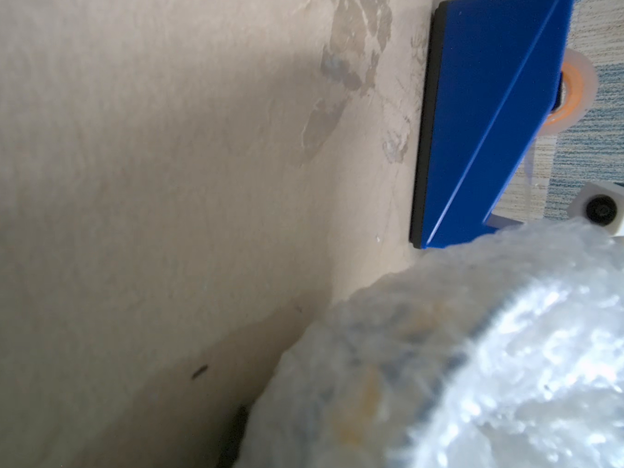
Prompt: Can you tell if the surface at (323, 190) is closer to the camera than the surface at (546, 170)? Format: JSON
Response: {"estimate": true}

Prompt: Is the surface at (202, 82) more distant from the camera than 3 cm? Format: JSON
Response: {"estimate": true}

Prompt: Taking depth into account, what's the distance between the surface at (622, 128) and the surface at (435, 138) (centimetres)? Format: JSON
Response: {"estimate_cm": 54.2}

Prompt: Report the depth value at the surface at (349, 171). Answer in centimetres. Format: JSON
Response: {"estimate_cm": 12.1}

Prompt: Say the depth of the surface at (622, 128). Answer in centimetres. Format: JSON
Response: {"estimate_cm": 53.7}

